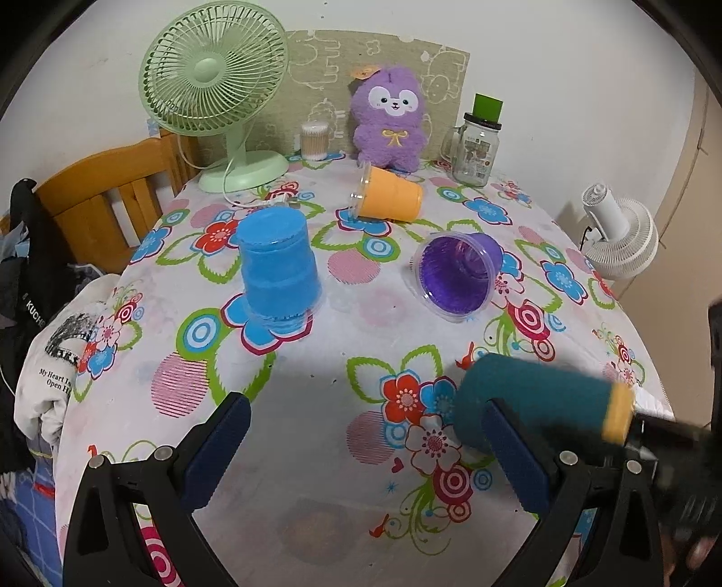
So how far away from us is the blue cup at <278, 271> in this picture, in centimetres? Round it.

It's 19 cm away.

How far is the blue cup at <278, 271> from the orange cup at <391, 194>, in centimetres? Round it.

It comes to 18 cm.

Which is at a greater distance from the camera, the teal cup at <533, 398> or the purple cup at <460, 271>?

Looks like the purple cup.

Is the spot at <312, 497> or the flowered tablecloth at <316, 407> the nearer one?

The spot at <312, 497> is closer.

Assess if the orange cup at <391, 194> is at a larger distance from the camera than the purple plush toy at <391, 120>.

Nope

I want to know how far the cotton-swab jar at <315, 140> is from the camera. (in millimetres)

The cotton-swab jar at <315, 140> sits about 454 mm away.

